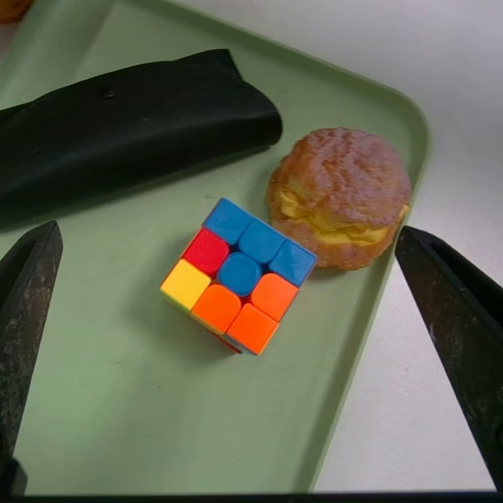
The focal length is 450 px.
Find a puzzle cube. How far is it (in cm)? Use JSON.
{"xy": [239, 273], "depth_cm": 21.3}
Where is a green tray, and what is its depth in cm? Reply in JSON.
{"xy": [161, 416], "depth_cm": 25.3}
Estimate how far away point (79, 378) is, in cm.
25.6
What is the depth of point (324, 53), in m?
0.300
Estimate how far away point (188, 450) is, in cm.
25.0
